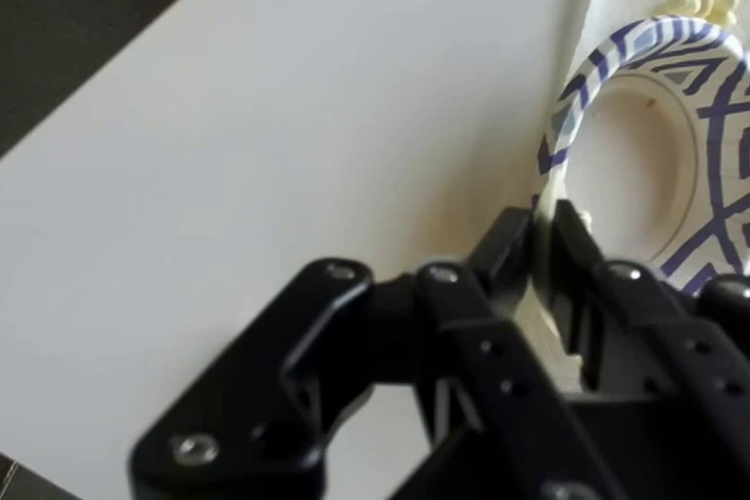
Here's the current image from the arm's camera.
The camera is 245 mm above the tabletop.
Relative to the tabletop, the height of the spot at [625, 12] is 0 mm.
